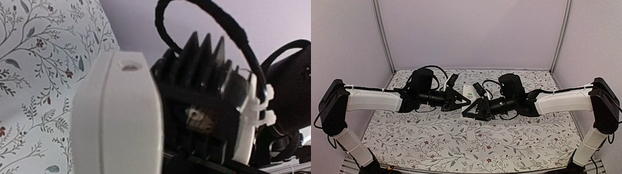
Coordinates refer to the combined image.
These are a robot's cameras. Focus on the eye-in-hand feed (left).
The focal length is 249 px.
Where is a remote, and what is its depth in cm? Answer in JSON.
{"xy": [116, 163], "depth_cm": 4.0}
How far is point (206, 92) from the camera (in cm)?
7.6
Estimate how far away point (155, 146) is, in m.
0.040
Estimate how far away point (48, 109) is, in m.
0.347
